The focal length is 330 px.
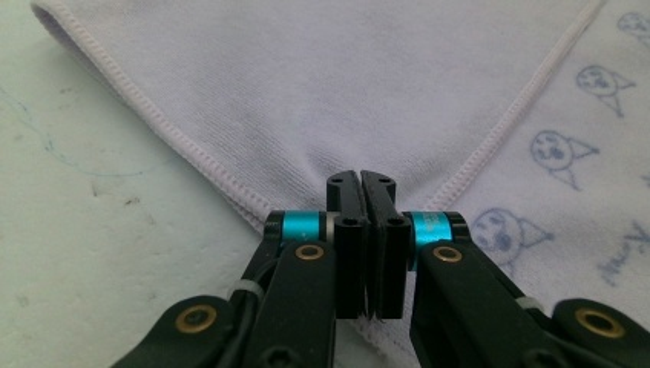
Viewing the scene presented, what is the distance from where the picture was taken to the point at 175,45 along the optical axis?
0.466 feet

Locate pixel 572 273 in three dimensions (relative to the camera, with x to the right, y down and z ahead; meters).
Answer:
(0.086, 0.031, 0.115)

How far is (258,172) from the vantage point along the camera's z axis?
0.107 meters

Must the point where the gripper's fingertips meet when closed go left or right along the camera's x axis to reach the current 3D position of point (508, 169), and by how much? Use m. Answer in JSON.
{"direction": "right", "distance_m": 0.064}

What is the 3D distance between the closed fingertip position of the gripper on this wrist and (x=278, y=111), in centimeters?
4.6

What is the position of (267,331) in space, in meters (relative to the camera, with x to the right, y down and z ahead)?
(-0.009, 0.023, 0.051)

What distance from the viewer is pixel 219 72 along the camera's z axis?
0.136 m

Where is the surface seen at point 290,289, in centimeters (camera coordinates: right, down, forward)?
(-0.6, 1.9, 6.0)

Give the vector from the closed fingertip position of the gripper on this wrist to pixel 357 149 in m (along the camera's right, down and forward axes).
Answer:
(0.002, -0.020, 0.007)

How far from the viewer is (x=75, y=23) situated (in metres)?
0.131

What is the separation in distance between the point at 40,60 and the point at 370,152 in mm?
152

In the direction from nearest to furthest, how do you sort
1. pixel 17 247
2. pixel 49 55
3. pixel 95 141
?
1. pixel 17 247
2. pixel 95 141
3. pixel 49 55

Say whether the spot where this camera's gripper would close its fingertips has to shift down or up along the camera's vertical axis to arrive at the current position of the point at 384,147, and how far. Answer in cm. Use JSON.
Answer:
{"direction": "up", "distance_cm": 2.1}

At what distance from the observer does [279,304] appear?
56mm

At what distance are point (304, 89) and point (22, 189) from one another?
0.359ft

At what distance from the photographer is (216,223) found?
11.6 centimetres

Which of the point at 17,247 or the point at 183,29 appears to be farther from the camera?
the point at 183,29

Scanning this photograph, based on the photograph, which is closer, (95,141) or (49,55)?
(95,141)

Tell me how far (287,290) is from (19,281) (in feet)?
0.327

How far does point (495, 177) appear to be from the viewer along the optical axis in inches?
5.18

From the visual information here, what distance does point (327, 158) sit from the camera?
0.114 m

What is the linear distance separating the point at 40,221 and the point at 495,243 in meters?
0.158

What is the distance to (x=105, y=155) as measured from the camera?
12.6 cm

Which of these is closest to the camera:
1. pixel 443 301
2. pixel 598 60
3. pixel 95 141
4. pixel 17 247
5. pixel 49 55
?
pixel 443 301

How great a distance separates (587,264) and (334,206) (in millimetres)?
95

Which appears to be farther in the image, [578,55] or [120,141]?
[578,55]

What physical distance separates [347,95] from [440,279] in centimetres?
9.5
